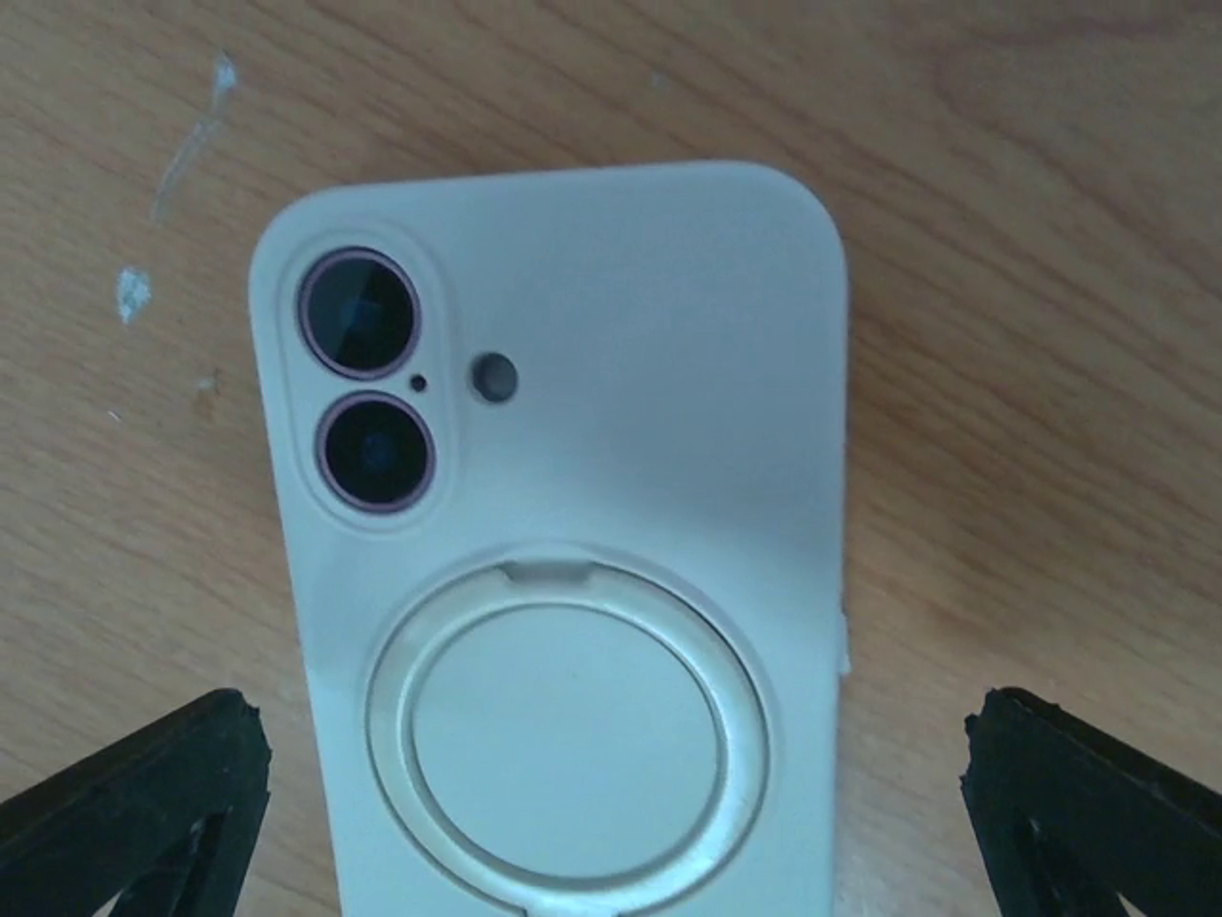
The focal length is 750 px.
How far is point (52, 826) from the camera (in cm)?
6.1
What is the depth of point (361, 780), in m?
0.112
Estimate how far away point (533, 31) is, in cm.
9.9
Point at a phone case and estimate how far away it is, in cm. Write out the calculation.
Pixel: (575, 658)
Edge pixels: (285, 539), (841, 539)
Size in pixels = 841 - 285 = 556 px
Real size ≈ 7.6 cm
Distance from the camera = focal length * real size / size in pixels = 750 * 7.6 / 556 = 10.3 cm
